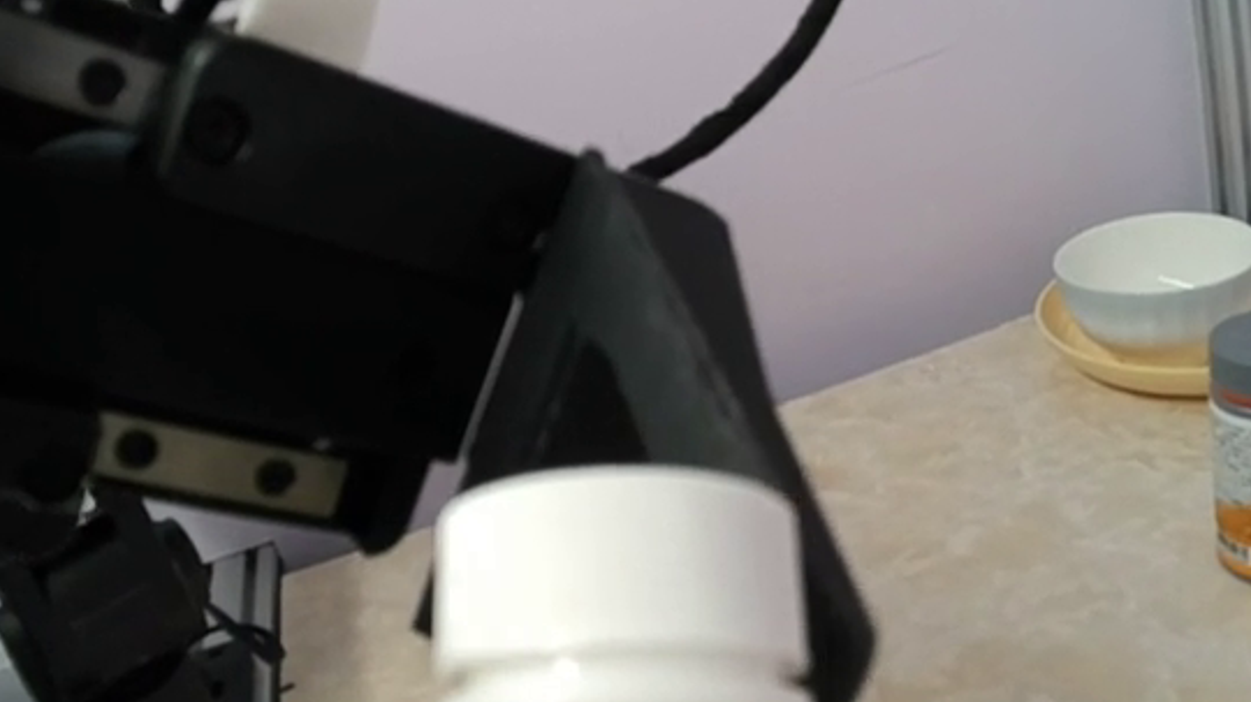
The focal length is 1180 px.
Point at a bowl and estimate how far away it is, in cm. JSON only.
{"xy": [1138, 267], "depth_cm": 67.3}
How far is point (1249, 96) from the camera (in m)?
0.80
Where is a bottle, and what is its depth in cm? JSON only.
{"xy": [619, 649], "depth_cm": 7.4}
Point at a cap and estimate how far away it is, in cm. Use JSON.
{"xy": [603, 557], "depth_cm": 7.8}
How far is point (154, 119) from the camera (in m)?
0.14
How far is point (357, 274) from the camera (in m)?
0.15
